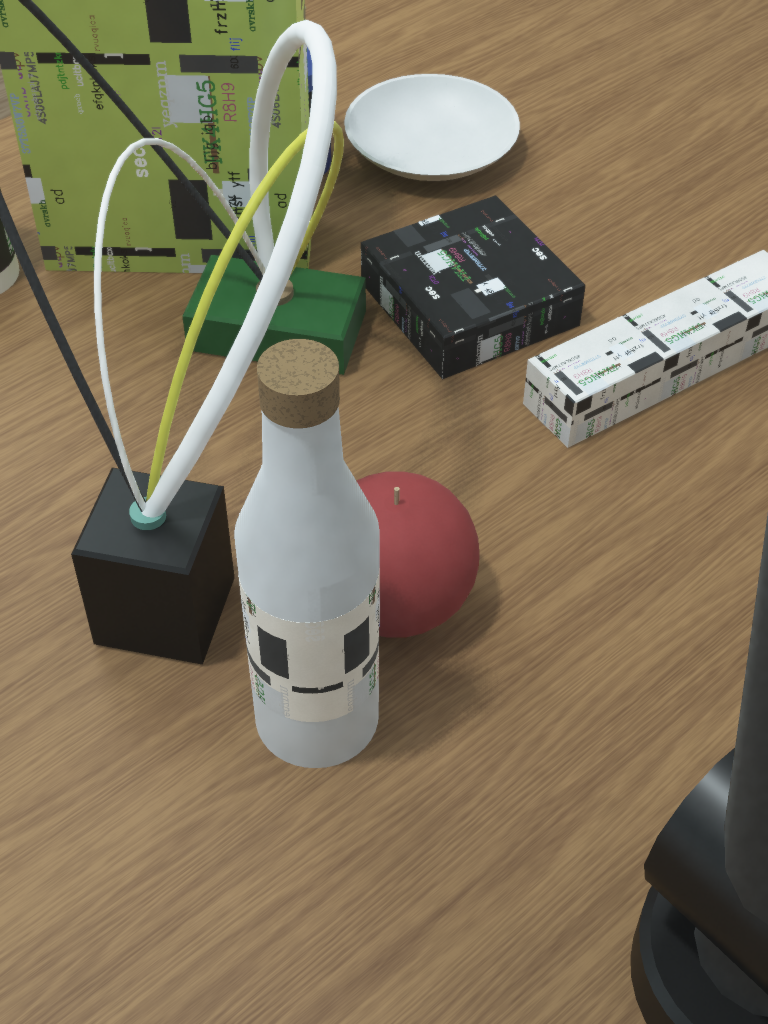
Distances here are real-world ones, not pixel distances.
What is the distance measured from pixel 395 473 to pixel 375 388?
151mm

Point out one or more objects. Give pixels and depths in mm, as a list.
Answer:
- box (471,285): 857 mm

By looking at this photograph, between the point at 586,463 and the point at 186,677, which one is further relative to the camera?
the point at 586,463

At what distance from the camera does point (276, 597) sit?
58.3cm

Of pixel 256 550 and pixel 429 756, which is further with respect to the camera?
pixel 429 756

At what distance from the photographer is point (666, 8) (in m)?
1.131

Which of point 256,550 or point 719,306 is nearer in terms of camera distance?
point 256,550

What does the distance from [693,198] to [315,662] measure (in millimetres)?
510

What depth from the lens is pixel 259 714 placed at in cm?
67.0

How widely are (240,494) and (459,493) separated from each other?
121 mm

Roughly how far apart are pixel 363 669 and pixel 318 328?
0.268 m

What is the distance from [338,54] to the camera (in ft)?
3.560

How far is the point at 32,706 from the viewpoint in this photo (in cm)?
70.0

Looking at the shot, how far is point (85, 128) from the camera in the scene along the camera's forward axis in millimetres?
835

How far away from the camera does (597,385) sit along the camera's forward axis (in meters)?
0.797

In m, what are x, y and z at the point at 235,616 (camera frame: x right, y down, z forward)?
(-0.076, 0.054, 0.737)

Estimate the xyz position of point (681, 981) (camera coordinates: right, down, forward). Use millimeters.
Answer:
(119, 188, 575)

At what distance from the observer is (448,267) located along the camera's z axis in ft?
2.848
